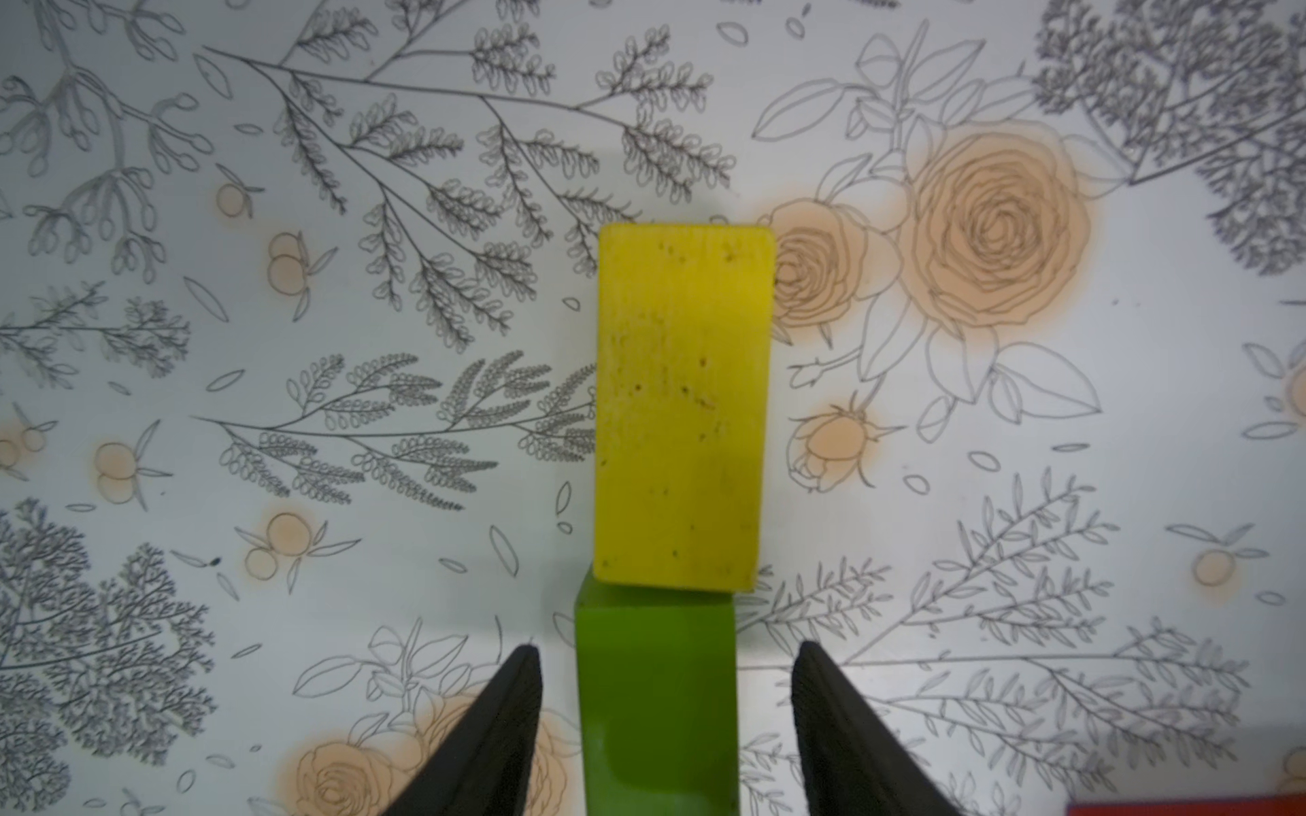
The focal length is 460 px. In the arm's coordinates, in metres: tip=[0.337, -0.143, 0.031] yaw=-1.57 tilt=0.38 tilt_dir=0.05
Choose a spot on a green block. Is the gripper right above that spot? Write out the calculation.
Green block: pixel (655, 638)
Going straight down, the gripper lands at: (660, 664)
Offset right in the picture: about -0.001 m
Offset up in the picture: about 0.012 m
Picture right, in the arm's axes = (cos(yaw), sin(yaw)) = (cos(-1.57), sin(-1.57)) = (0.001, -1.000)
Picture up, in the arm's axes = (-sin(yaw), cos(yaw)) = (1.000, 0.001)
Move = offset right * picture right + offset up * picture up = -0.001 * (0.001, -1.000) + 0.012 * (1.000, 0.001) = (0.012, 0.001) m
Target = tip + move = (0.337, -0.143) + (0.012, 0.001) = (0.349, -0.142) m
Length of the move = sqrt(0.012^2 + 0.001^2) = 0.012 m
Lined up (within 0.02 m)? 0.012 < 0.02, so yes
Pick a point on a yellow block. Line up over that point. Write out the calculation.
Yellow block: pixel (686, 281)
Going straight down, the gripper lands at: (660, 664)
Offset right in the picture: about 0.004 m
Offset up in the picture: about 0.071 m
Picture right, in the arm's axes = (cos(yaw), sin(yaw)) = (cos(-1.57), sin(-1.57)) = (0.001, -1.000)
Picture up, in the arm's axes = (-sin(yaw), cos(yaw)) = (1.000, 0.001)
Move = offset right * picture right + offset up * picture up = 0.004 * (0.001, -1.000) + 0.071 * (1.000, 0.001) = (0.071, -0.004) m
Target = tip + move = (0.337, -0.143) + (0.071, -0.004) = (0.408, -0.147) m
Length of the move = sqrt(0.071^2 + (-0.004)^2) = 0.071 m
Lined up already (within 0.02 m)? 0.071 >= 0.02, so no
